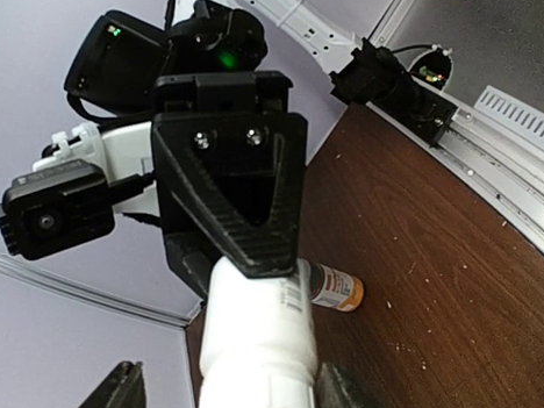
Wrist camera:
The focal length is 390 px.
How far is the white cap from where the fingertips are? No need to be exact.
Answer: 2 cm
